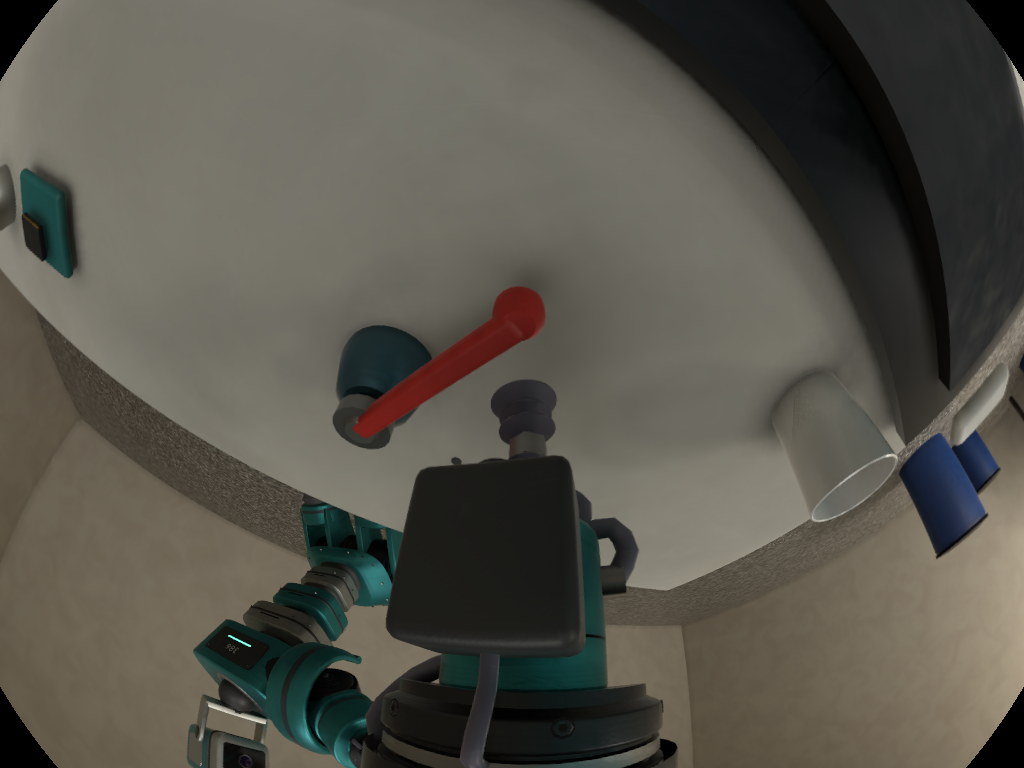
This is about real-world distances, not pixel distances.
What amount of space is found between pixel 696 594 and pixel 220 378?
4714 millimetres

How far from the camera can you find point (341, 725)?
0.25m

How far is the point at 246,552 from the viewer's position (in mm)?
2580

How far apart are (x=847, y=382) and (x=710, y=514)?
0.22 meters

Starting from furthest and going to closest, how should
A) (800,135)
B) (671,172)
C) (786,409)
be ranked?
(786,409) > (671,172) > (800,135)

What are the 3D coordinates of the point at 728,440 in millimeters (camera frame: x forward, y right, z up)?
(272, 190, -50)

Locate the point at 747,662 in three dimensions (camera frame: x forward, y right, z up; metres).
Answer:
(3.491, 3.646, -4.312)

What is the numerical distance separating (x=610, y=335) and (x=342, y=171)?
0.18 m

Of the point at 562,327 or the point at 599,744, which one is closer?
the point at 599,744

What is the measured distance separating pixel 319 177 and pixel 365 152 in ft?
0.10

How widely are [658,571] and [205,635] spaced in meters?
3.81

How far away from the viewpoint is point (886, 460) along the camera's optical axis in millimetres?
161

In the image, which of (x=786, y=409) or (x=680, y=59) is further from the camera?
(x=786, y=409)

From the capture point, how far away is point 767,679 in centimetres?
302.8

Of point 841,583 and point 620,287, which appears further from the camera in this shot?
point 841,583

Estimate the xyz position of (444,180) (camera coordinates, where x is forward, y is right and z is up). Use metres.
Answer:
(0.153, -0.033, 0.099)

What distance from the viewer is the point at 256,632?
1.306ft

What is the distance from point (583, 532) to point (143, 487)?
174.77 inches

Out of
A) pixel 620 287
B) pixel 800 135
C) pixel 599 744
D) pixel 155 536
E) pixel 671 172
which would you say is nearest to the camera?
pixel 599 744

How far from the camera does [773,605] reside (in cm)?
371.8

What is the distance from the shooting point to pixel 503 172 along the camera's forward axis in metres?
0.15

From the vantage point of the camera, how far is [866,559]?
2752mm

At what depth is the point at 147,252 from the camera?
6.40 inches
